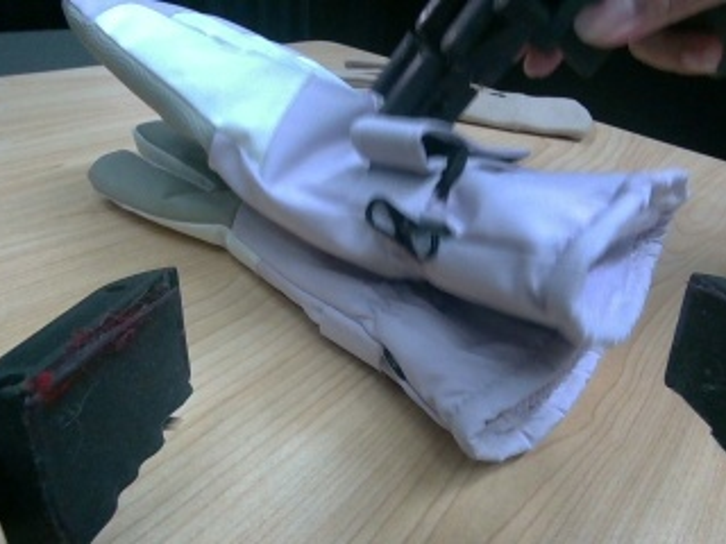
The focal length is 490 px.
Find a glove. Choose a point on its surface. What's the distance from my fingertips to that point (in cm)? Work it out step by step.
Where the fingertips would meet: pixel (423, 305), depth: about 11.4 cm
Glove: pixel (529, 241), depth: about 12.6 cm
Forward = object depth - fingertip depth = 12.6 - 11.4 = 1.2 cm
Right of the fingertips: about 2.8 cm
Down from the fingertips: about -1.5 cm
Total distance = sqrt(forward^2 + right^2 + down^2) = sqrt(1.2^2 + 2.8^2 + (-1.5)^2) = 3.4 cm
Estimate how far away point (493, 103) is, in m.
0.427
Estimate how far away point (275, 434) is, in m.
0.150
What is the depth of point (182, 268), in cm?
21.3
